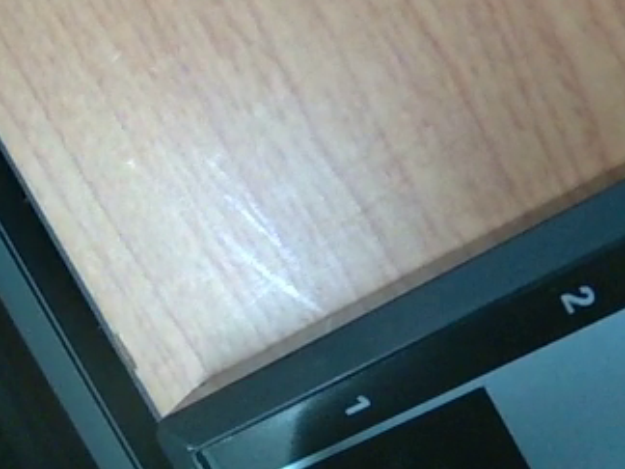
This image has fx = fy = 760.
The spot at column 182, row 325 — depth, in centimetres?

Approx. 12.3 centimetres.

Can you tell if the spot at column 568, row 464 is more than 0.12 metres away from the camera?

No.

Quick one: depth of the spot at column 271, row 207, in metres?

Approx. 0.116 metres.

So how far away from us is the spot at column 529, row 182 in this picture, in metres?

Approx. 0.104 metres.

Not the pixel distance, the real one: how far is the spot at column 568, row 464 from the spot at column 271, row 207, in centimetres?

Approx. 5.6 centimetres.

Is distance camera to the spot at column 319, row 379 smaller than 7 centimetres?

No.

